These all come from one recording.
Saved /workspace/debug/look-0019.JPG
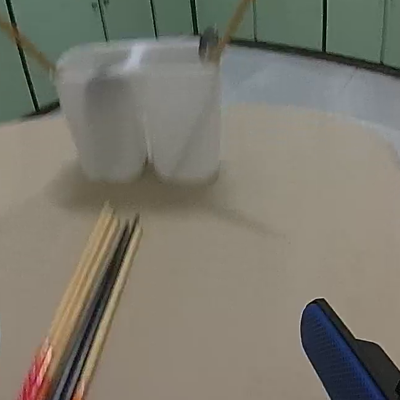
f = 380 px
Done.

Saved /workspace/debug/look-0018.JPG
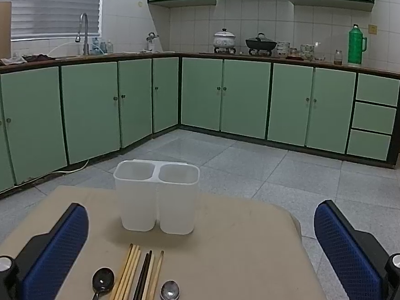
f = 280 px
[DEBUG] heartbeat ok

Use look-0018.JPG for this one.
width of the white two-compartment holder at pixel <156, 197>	14.1 cm
